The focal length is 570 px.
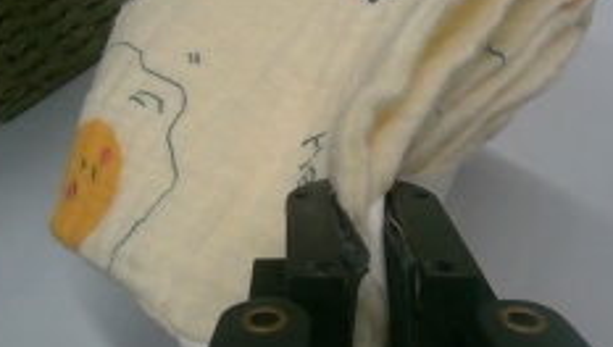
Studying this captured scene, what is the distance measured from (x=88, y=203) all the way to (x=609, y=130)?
0.192 m

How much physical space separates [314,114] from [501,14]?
4.5 centimetres

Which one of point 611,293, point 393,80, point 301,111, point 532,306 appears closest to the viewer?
point 532,306

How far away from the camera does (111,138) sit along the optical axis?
16.3cm

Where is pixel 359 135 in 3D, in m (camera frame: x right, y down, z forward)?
(0.009, -0.007, 0.100)

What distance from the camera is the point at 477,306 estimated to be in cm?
7.2

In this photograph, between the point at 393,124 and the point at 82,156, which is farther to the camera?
the point at 82,156

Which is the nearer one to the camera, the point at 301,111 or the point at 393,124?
the point at 393,124

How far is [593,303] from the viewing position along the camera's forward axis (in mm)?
185

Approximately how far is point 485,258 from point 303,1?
0.112 m

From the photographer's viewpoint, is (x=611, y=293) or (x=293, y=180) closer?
(x=293, y=180)

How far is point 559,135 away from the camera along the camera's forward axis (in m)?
0.228

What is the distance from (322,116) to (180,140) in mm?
42

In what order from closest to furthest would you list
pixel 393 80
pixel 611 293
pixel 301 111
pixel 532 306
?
pixel 532 306 → pixel 393 80 → pixel 301 111 → pixel 611 293

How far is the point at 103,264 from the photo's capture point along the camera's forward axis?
0.145 metres

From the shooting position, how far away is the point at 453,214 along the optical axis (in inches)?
8.63

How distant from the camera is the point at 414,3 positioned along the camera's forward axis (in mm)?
121

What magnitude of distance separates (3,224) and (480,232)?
0.225 metres

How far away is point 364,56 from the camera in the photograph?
0.418 feet

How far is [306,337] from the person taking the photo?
0.066 m

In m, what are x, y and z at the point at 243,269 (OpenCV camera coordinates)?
(-0.013, 0.020, 0.120)

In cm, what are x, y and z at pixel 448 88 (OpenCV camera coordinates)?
(2.8, -1.7, 11.5)

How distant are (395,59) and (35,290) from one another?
21.4cm
